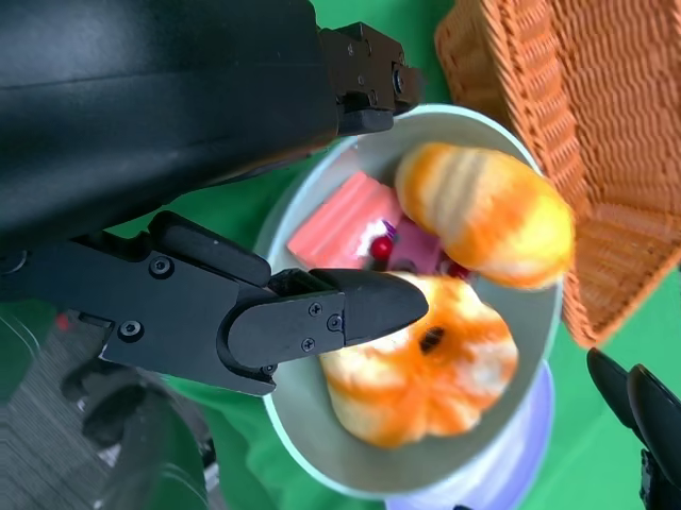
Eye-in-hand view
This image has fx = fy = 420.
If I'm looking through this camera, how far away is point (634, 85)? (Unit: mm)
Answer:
337 mm from the camera.
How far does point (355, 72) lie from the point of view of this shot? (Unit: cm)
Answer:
Maybe 12.6 cm.
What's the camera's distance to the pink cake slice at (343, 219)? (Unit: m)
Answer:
That's 0.231 m.
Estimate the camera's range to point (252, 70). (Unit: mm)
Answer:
74 mm from the camera.
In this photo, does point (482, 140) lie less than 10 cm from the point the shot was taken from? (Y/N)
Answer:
N
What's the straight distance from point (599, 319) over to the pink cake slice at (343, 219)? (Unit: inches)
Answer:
They're about 9.0 in apart.
